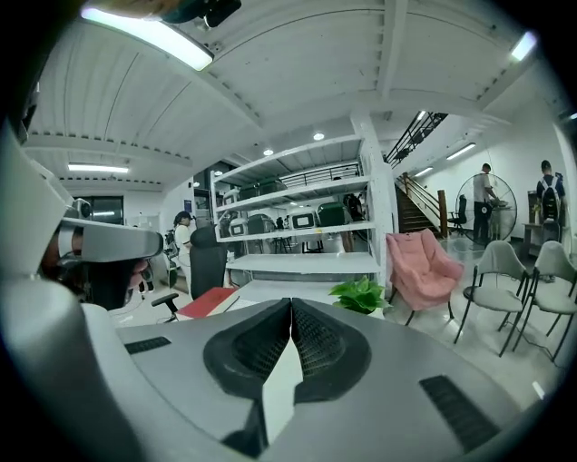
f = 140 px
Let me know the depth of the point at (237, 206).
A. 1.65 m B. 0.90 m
A. 1.65 m
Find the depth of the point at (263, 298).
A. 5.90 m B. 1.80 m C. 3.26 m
B. 1.80 m
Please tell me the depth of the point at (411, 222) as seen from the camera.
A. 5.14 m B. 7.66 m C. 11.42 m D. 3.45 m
D. 3.45 m
